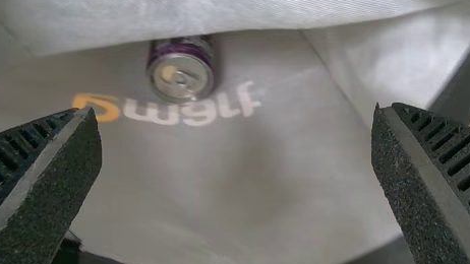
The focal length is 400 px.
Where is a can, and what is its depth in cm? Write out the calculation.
Location: (181, 61)
Endpoints: (147, 69), (214, 69)
Size in pixels = 214 − 147 = 67 px
Actual size ≈ 5.5 cm
Distance = focal length × actual size / size in pixels = 400 × 5.5 / 67 = 32.8 cm
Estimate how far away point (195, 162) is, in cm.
29.5
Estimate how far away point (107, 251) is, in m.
0.174
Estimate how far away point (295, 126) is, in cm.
29.7
